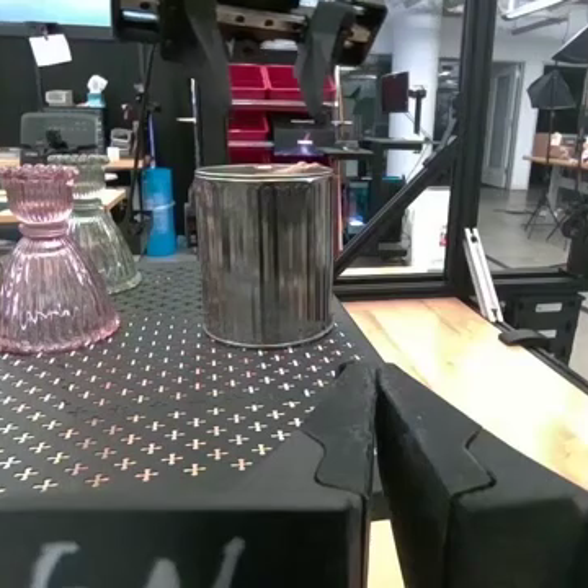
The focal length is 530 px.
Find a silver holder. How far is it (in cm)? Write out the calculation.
Pixel: (267, 252)
Edges: (200, 258), (332, 254)
Span in the image = sqrt((332 - 200)**2 + (258 - 254)**2) = 132 px
Physical span ~ 7.0 cm
Depth = focal length * physical span / span in the image = 530 * 7.0 / 132 = 28.1 cm
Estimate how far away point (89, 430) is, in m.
0.203
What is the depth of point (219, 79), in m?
0.308
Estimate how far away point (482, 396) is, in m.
0.521
